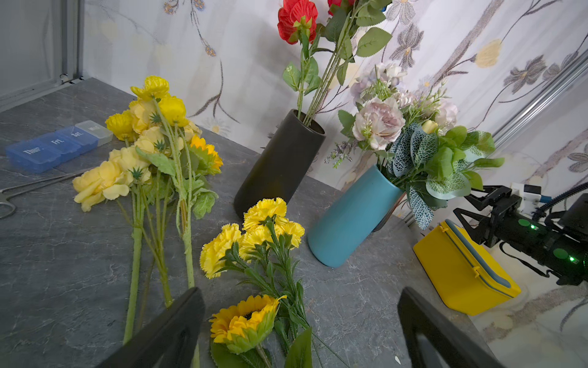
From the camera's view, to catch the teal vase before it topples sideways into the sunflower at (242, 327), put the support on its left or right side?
Left.
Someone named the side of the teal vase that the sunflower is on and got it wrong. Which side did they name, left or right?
Right.
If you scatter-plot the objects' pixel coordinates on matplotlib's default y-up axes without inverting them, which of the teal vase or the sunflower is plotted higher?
The sunflower.
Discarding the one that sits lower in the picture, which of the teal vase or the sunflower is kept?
The teal vase.
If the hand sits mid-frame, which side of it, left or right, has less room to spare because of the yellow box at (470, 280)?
Right.
